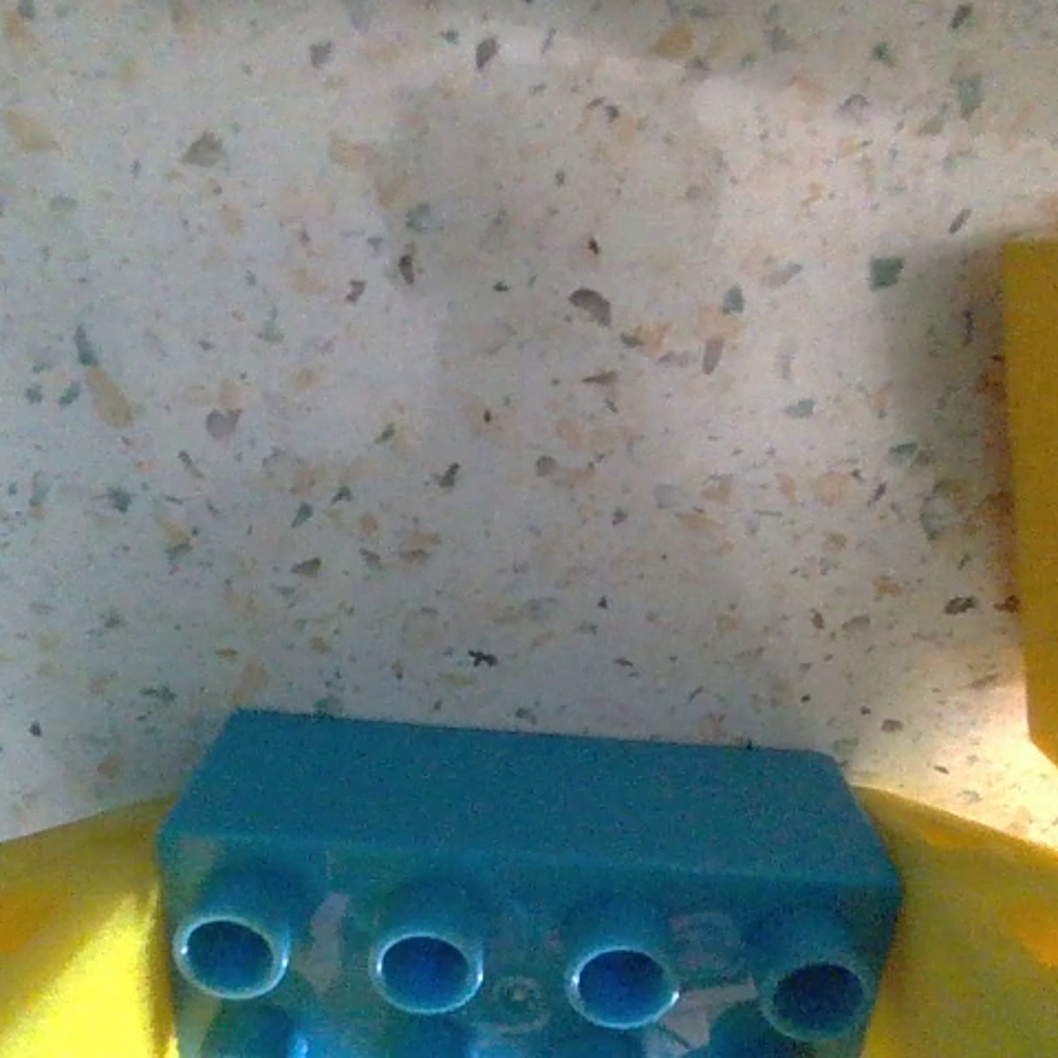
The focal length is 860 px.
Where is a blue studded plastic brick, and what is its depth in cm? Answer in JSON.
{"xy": [400, 891], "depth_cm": 7.2}
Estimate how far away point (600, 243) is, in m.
0.075
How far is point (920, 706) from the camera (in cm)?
8.7
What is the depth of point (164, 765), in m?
0.092
